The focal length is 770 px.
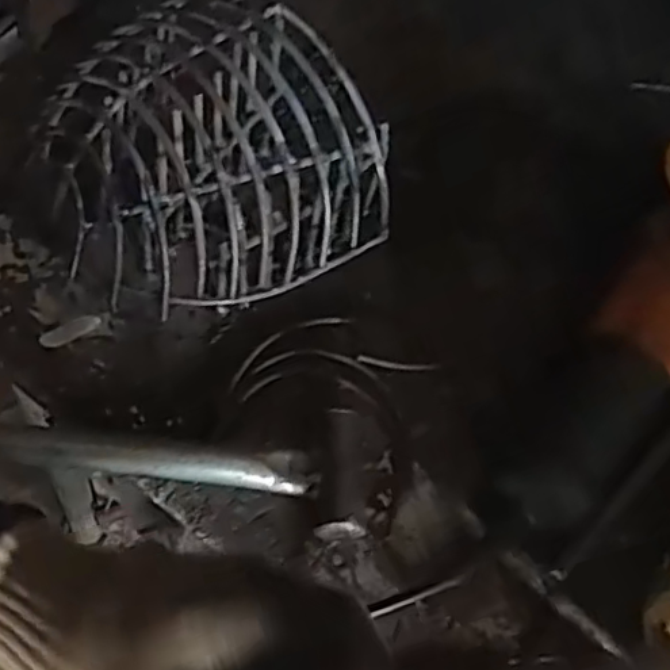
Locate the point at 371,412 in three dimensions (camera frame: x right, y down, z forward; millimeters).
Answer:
(20, 47, 491)

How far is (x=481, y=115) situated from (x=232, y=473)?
34.3 cm

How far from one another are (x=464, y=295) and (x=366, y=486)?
0.529 ft

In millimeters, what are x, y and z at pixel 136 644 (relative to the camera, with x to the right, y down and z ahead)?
(-64, 99, 240)

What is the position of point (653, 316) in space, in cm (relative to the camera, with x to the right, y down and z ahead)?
(18.1, -1.2, 49.2)

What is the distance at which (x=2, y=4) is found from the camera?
1262 millimetres

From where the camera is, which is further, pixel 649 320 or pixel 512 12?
pixel 512 12

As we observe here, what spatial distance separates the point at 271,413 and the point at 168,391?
0.215 feet

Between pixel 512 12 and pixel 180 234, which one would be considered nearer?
pixel 180 234

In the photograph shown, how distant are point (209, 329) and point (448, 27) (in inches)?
15.26

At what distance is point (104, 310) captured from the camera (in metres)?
0.489

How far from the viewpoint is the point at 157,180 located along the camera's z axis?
1.497 ft

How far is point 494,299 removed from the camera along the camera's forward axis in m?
0.559

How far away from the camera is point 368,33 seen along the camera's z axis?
700 mm

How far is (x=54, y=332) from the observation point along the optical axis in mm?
469

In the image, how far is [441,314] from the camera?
0.538 m

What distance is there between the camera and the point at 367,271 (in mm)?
546

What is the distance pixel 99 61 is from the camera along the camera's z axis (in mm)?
458

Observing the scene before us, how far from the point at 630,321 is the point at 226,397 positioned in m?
0.241

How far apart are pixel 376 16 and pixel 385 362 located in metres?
0.356
